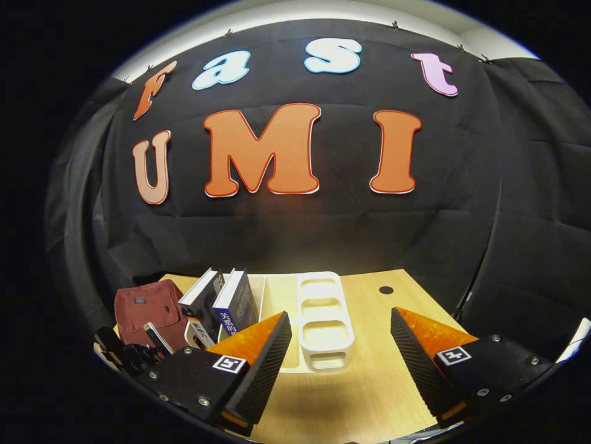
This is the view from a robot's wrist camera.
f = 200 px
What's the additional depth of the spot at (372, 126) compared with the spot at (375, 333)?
Something like 80 mm.
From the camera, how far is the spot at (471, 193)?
I'd estimate 549 mm.
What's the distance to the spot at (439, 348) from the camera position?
Roughly 61 mm from the viewpoint.
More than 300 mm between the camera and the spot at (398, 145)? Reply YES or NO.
YES
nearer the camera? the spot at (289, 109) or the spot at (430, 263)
It's the spot at (289, 109).
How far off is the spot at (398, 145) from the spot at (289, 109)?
Around 363 mm.
